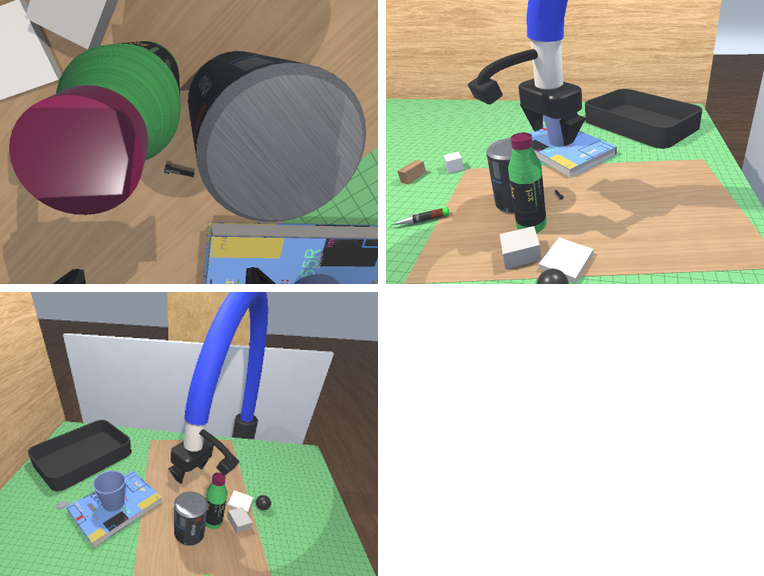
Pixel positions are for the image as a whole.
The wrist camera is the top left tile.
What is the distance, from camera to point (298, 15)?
7.74 inches

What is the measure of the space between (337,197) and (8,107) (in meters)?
0.295

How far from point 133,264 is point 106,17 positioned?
0.738 ft

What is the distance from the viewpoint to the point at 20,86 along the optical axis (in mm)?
197

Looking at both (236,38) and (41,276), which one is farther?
(41,276)

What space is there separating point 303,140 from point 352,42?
14.2 cm

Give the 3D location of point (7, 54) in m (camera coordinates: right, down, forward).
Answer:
(-0.128, -0.061, 0.189)

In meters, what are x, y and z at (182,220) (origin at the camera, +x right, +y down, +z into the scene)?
(-0.006, 0.073, 0.257)

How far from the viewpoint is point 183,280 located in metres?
0.284

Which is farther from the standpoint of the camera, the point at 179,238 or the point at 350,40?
the point at 179,238

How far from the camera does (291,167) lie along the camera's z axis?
11.7cm

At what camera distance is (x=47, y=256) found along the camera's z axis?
26.6 cm

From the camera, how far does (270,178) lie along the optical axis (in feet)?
0.388

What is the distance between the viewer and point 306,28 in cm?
20.0

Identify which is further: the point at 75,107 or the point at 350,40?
the point at 350,40

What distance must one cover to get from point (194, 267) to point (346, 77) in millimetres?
223

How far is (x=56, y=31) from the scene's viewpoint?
0.554ft
